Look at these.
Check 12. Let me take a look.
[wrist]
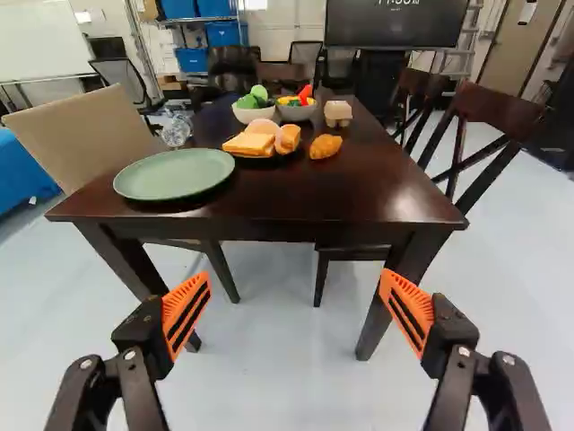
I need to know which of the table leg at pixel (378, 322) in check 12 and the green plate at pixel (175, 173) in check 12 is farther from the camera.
The table leg

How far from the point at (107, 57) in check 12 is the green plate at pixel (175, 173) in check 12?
Around 484.5 cm

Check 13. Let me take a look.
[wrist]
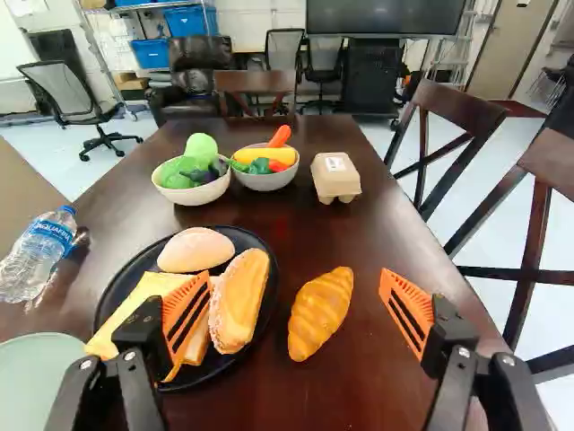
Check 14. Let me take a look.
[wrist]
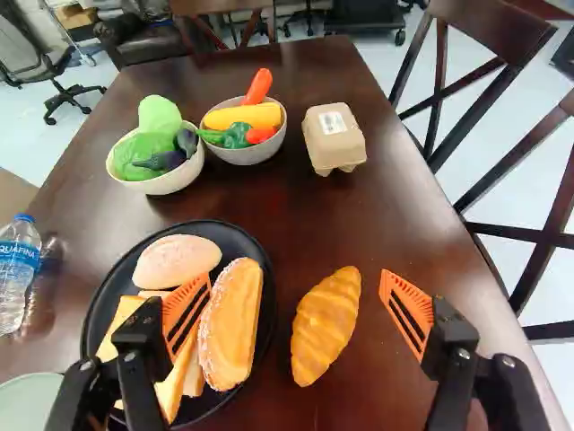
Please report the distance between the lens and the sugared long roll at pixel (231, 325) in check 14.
Around 22.3 cm

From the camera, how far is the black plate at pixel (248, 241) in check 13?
Around 38.7 cm

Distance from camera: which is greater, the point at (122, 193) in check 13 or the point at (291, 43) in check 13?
The point at (291, 43) in check 13

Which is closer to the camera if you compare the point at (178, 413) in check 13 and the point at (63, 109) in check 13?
The point at (178, 413) in check 13

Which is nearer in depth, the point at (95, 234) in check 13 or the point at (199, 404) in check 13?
The point at (199, 404) in check 13

